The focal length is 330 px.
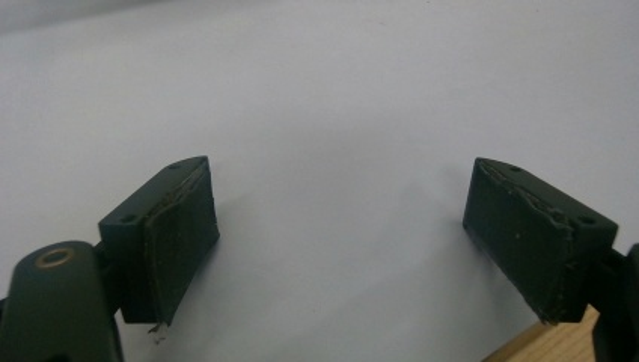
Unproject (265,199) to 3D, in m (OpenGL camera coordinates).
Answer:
(-0.018, -0.006, -0.111)

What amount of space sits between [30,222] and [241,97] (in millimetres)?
85

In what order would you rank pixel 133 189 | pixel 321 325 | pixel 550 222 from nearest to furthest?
pixel 550 222, pixel 321 325, pixel 133 189

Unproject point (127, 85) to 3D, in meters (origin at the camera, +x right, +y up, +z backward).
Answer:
(-0.084, 0.042, -0.141)

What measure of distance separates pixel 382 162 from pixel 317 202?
0.097ft

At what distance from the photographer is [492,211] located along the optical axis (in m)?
0.08

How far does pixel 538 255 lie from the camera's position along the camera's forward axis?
65 millimetres

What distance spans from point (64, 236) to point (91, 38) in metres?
0.11

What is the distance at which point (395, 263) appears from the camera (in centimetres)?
10.0

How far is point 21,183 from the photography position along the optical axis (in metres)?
0.11

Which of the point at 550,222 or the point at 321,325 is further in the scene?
the point at 321,325

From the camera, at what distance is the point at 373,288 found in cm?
9.5

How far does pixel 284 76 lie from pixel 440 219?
0.09 meters

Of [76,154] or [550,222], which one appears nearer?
[550,222]

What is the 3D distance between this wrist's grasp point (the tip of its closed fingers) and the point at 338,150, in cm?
1.9

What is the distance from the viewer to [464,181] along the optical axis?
117mm

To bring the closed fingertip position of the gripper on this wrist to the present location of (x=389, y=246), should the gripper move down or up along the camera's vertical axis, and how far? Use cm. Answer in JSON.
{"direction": "down", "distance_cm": 1.9}

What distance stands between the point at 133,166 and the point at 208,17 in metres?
0.10

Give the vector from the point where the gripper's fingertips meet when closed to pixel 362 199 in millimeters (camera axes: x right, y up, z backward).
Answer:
(5, -4, 0)

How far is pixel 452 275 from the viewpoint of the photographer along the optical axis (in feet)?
0.32

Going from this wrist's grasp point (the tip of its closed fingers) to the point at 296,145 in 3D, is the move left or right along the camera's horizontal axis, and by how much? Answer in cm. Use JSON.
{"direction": "left", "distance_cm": 1.9}

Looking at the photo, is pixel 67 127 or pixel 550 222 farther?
pixel 67 127

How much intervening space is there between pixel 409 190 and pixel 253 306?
63 millimetres

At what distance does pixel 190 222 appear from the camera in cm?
7.8

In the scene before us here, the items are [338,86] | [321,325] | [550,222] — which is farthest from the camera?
[338,86]

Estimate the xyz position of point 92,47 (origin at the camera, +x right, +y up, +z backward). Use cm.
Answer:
(-10.9, 6.4, -15.5)

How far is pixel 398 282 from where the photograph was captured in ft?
0.32
